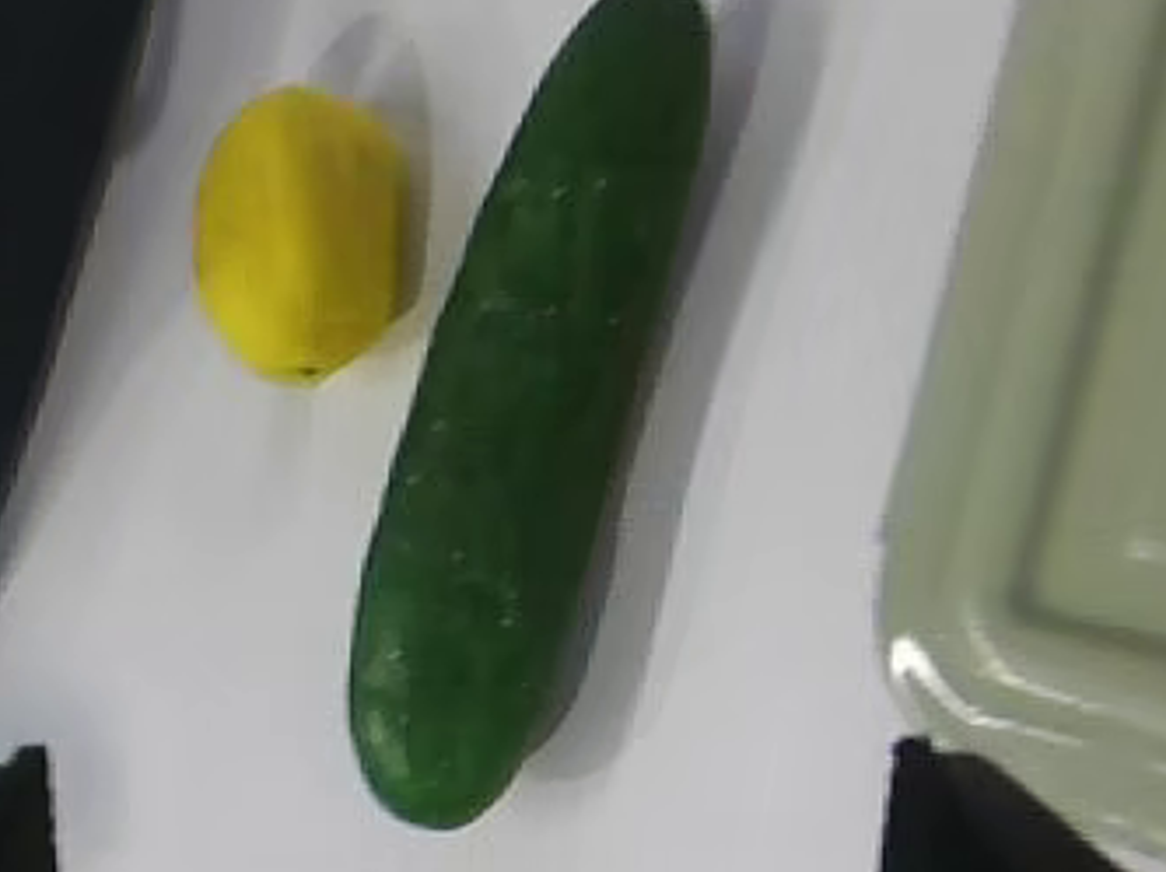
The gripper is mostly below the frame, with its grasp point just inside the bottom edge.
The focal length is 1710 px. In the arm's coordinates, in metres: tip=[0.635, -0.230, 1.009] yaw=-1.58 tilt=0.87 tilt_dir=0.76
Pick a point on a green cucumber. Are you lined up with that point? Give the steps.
Green cucumber: pixel (491, 516)
Spot straight below the gripper: (1102, 819)
Error right in the image ≈ -0.125 m
Error up in the image ≈ 0.056 m
Image right, in the arm's axes = (cos(yaw), sin(yaw)) = (cos(-1.58), sin(-1.58)) = (-0.009, -1.000)
Image up, in the arm's axes = (-sin(yaw), cos(yaw)) = (1.000, -0.009)
Move = error right * image right + error up * image up = -0.125 * (-0.009, -1.000) + 0.056 * (1.000, -0.009) = (0.057, 0.124) m
Goal = tip + move = (0.635, -0.230) + (0.057, 0.124) = (0.692, -0.106) m
Length of the move = sqrt(0.057^2 + 0.124^2) = 0.136 m
Lined up (within 0.02 m)? 0.136 >= 0.02, so no
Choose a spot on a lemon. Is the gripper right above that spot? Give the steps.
Lemon: pixel (299, 218)
Spot straight below the gripper: (1102, 819)
Error right in the image ≈ -0.178 m
Error up in the image ≈ 0.127 m
Image right, in the arm's axes = (cos(yaw), sin(yaw)) = (cos(-1.58), sin(-1.58)) = (-0.009, -1.000)
Image up, in the arm's axes = (-sin(yaw), cos(yaw)) = (1.000, -0.009)
Move = error right * image right + error up * image up = -0.178 * (-0.009, -1.000) + 0.127 * (1.000, -0.009) = (0.129, 0.177) m
Goal = tip + move = (0.635, -0.230) + (0.129, 0.177) = (0.764, -0.053) m
Length of the move = sqrt(0.129^2 + 0.177^2) = 0.219 m
Lined up (within 0.02 m)? 0.219 >= 0.02, so no
